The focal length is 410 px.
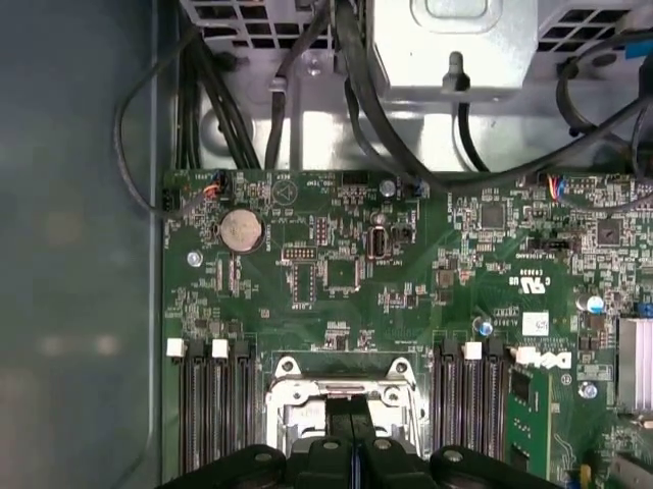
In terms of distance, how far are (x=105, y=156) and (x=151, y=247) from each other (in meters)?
0.053

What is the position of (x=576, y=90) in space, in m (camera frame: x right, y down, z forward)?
(0.134, -0.085, 0.213)

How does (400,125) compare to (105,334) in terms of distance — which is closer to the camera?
(105,334)

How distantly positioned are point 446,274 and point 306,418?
0.316 feet

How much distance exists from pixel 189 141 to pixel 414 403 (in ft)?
0.579

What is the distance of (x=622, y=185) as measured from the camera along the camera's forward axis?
0.651ft

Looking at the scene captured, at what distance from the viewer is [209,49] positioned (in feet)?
0.669

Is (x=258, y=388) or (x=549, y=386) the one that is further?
(x=258, y=388)

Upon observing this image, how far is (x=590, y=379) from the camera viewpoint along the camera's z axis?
0.199m

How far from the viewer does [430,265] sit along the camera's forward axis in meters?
0.199

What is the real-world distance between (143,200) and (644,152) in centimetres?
23.7

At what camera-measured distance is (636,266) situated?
199 mm

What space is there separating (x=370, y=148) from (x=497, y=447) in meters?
0.155

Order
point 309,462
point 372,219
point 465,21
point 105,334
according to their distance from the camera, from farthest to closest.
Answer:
point 372,219, point 105,334, point 465,21, point 309,462

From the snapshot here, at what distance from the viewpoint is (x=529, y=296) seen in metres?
0.199

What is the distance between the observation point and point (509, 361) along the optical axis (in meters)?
0.189

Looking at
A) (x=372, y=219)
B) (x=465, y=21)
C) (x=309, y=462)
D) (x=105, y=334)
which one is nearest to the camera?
(x=309, y=462)

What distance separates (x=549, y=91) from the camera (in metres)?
0.212

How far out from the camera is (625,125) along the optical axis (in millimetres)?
198

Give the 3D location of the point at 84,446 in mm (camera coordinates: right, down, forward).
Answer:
(-84, 70, 140)

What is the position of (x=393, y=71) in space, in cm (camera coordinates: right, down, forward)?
(2.0, -5.2, 11.7)

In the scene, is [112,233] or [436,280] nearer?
[112,233]

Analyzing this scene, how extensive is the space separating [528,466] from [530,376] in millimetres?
40
